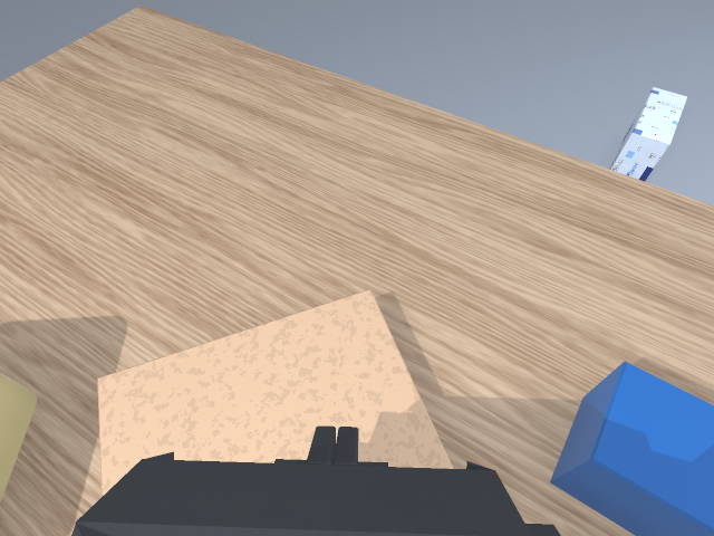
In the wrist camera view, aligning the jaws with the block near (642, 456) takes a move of 11.5 cm right and 0.3 cm down.
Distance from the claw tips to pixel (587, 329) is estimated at 16.5 cm.
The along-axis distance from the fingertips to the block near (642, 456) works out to 0.5 cm.
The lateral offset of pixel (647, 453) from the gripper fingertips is 11.7 cm right.
